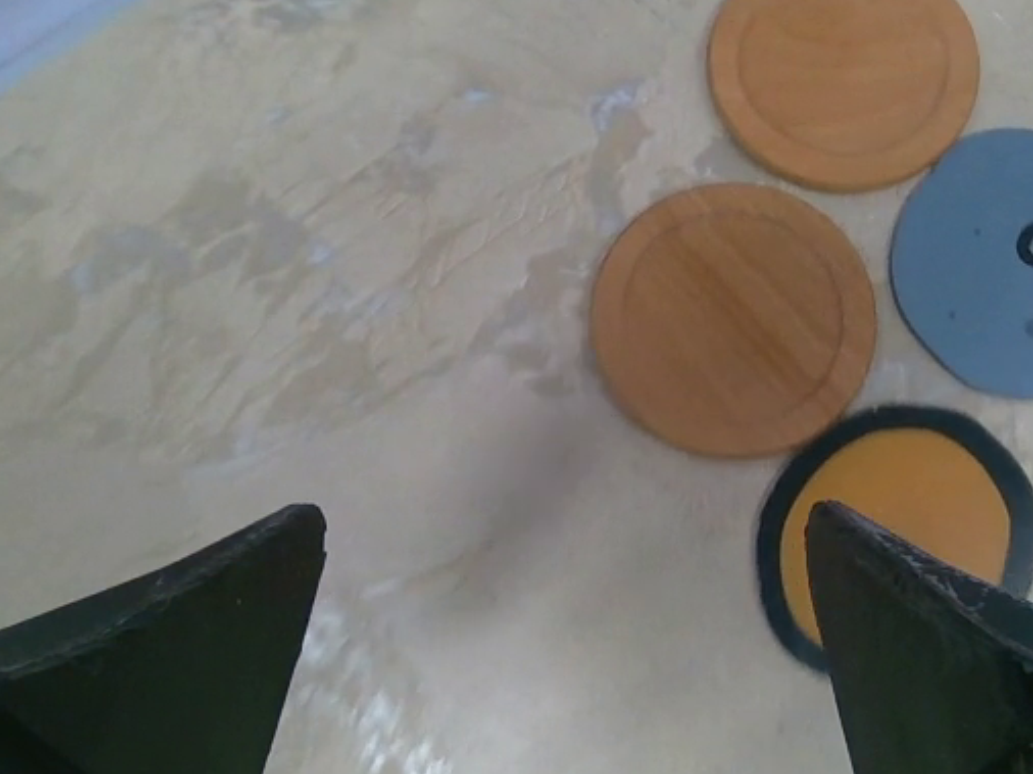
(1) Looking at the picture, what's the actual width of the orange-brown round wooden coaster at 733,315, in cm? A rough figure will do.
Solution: 9 cm
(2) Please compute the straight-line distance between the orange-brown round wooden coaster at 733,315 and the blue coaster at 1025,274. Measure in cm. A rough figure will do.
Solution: 10 cm
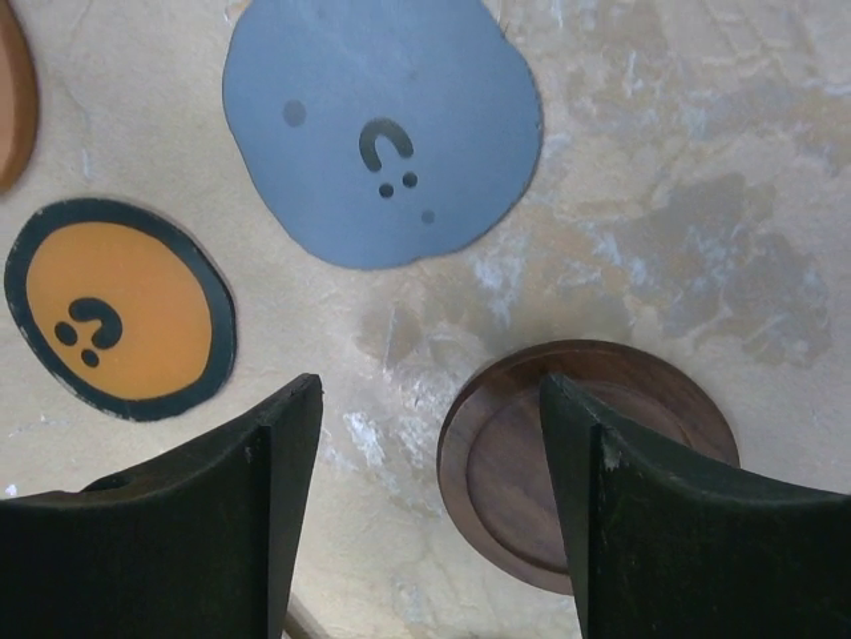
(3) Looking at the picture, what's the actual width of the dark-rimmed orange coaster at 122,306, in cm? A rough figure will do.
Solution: 9 cm
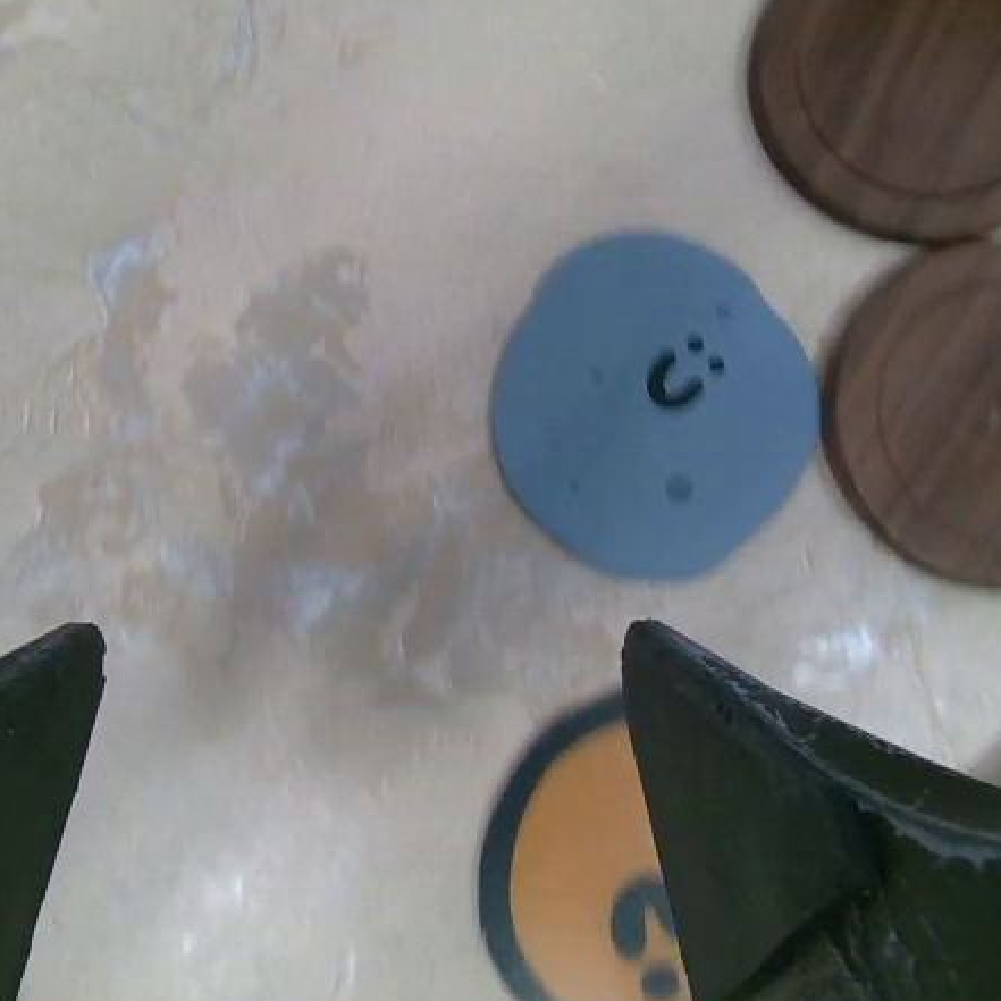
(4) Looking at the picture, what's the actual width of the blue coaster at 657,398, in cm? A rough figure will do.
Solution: 8 cm
